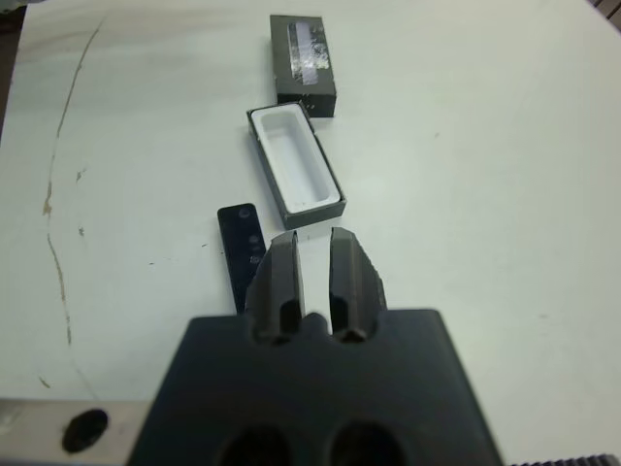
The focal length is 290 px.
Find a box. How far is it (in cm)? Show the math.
Location: (301, 55)
Edge pixels: (274, 69), (330, 62)
Apparent span = √((330 - 274)² + (69 - 62)²) = 56 px
Physical span ≈ 5.3 cm
Depth = focal length × physical span / apparent span = 290 × 5.3 / 56 = 27.4 cm
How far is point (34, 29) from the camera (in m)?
0.279
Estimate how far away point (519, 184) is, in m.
0.271
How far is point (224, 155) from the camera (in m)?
0.245
